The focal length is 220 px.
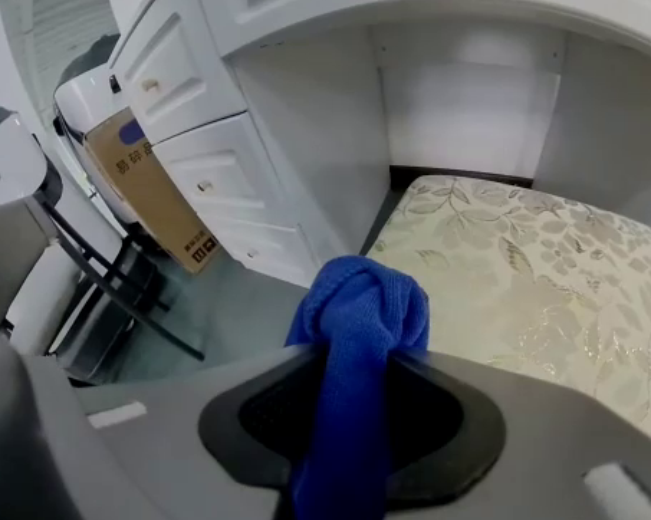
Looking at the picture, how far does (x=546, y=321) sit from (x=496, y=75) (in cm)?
71.7

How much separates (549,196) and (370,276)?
0.625ft

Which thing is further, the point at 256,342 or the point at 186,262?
the point at 186,262

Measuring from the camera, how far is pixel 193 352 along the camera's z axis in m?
0.605

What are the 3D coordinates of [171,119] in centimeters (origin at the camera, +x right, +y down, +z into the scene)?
(-29.0, -24.2, 31.2)

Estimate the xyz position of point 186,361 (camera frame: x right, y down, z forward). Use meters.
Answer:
(-0.451, 0.329, 0.631)

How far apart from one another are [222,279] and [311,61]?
74.1cm

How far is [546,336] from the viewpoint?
0.079 metres

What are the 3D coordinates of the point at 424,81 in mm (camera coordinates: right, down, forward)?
(291, -549, 487)

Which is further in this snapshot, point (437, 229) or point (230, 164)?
point (230, 164)

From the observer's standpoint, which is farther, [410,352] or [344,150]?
[344,150]

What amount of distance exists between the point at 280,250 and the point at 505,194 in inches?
17.62

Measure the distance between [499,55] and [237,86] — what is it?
26.72 inches

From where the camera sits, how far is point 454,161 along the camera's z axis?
25.46 inches

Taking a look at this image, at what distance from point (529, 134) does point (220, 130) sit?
83.9cm

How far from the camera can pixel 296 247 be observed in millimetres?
458

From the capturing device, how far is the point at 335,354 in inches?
3.77

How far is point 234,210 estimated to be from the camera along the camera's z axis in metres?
0.452

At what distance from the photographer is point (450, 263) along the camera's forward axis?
0.126 metres

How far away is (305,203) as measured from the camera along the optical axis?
39.1cm

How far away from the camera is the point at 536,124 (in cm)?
39.6

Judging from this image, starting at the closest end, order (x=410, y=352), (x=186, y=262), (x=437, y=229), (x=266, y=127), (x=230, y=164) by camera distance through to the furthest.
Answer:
(x=410, y=352), (x=437, y=229), (x=266, y=127), (x=230, y=164), (x=186, y=262)

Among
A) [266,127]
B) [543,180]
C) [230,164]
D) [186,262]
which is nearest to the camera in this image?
[266,127]
